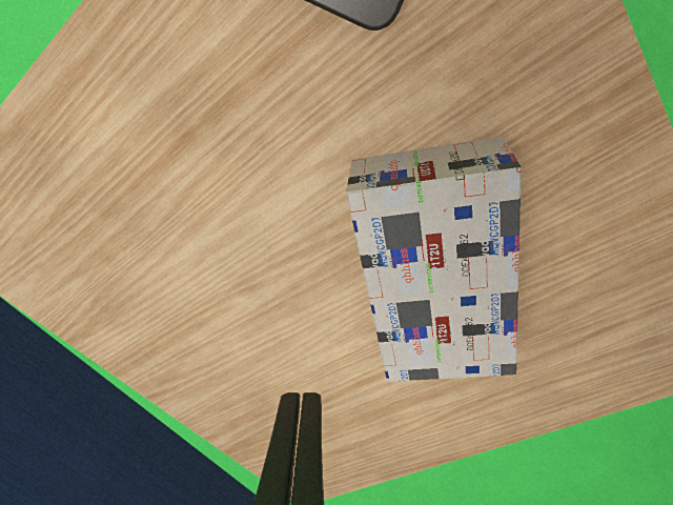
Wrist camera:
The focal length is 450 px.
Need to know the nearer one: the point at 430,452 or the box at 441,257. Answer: box at 441,257
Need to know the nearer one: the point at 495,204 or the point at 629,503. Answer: point at 495,204
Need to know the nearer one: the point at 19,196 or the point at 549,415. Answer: point at 19,196
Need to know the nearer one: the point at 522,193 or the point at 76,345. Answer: point at 522,193
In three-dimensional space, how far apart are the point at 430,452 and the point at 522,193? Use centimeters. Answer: 23.6
